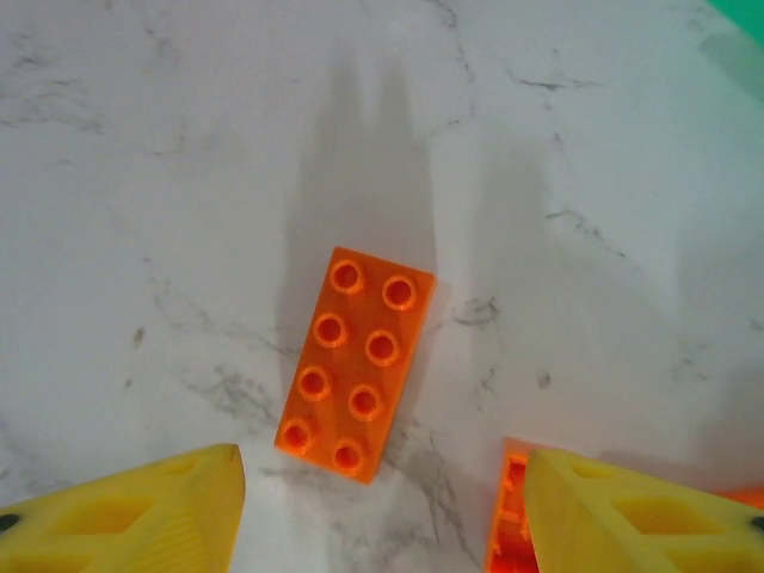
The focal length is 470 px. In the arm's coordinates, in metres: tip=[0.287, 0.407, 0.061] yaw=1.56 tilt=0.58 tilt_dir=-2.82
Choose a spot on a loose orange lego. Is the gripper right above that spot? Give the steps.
Loose orange lego: at (355, 364)
Spot straight below the gripper: (419, 428)
Gap right in the image ~ -0.017 m
Gap up in the image ~ 0.020 m
Image right, in the arm's axes = (cos(yaw), sin(yaw)) = (cos(1.56), sin(1.56)) = (0.011, 1.000)
Image up, in the arm's axes = (-sin(yaw), cos(yaw)) = (-1.000, 0.011)
Move = gap right * image right + gap up * image up = -0.017 * (0.011, 1.000) + 0.020 * (-1.000, 0.011) = (-0.020, -0.017) m
New position = tip + move = (0.287, 0.407) + (-0.020, -0.017) = (0.267, 0.390) m
Length of the move = sqrt((-0.020)**2 + (-0.017)**2) = 0.026 m
Lined up (within 0.02 m)? 0.026 >= 0.02, so no
